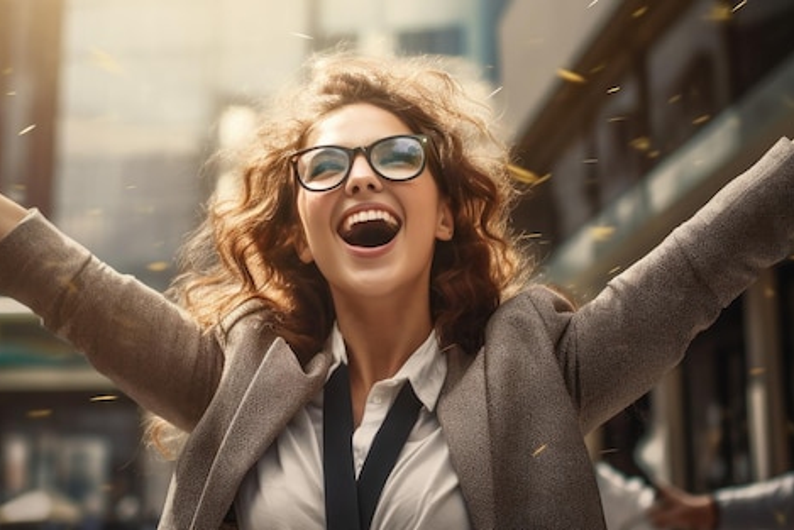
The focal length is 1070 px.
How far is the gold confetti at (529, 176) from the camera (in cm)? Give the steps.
Endpoints: (507, 166), (550, 177)
Actual span ≈ 7.8 cm
Span in the image = √((550 − 507)² + (177 − 166)²) = 44 px
Distance from the camera = focal length × actual span / span in the image = 1070 × 7.8 / 44 = 189.7 cm
